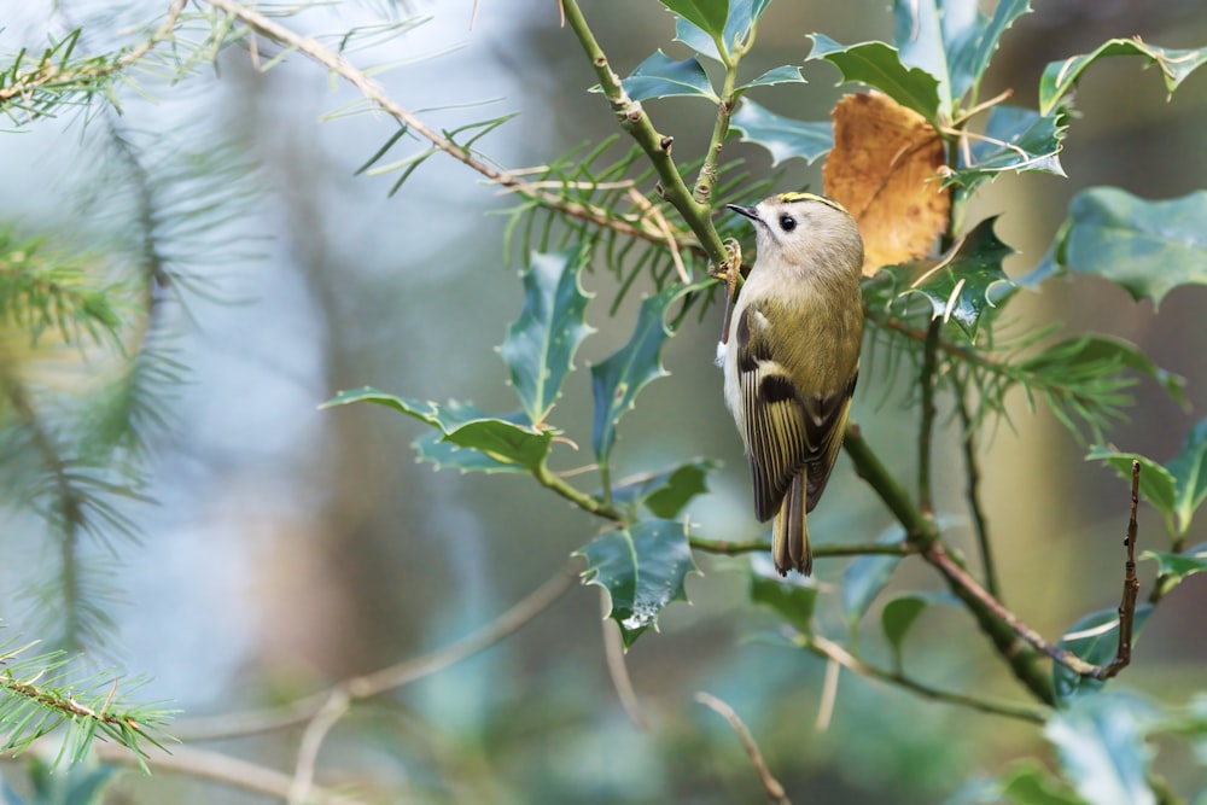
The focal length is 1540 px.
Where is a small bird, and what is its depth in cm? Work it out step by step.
Position in the image: (797, 360)
Edges: (782, 573), (804, 193)
Size in pixels = √((804 - 782)² + (573 - 193)²) = 381 px
True size ≈ 9.3 cm
Depth = focal length × true size / size in pixels = 1540 × 9.3 / 381 = 37.6 cm
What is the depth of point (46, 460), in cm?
34.4
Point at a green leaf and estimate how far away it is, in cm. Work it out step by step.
Position in the image: (467, 432)
Edges: (342, 391), (544, 456)
Size in pixels = √((544 - 342)² + (456 - 391)²) = 212 px
True size ≈ 4.2 cm
Depth = focal length × true size / size in pixels = 1540 × 4.2 / 212 = 30.5 cm
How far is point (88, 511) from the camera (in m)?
0.345
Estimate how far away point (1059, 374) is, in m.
0.337
